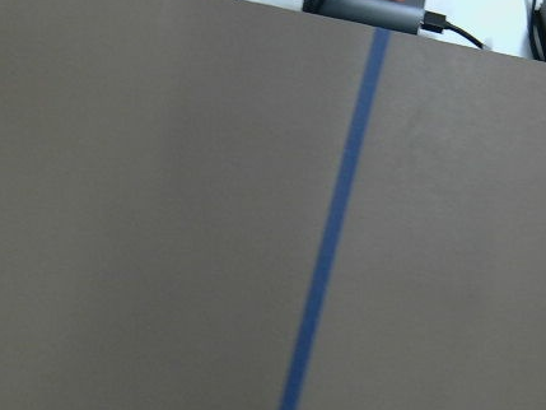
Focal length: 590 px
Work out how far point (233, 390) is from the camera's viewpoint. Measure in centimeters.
Maybe 32.8 centimeters.
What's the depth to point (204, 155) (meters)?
Point (204, 155) sits about 0.360 meters away.
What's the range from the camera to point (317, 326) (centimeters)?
About 33.4 centimeters.
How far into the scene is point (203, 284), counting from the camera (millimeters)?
It's 342 millimeters away.
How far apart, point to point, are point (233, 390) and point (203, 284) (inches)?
I'd say 2.4 inches.
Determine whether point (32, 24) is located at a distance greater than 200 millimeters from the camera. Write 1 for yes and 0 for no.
1
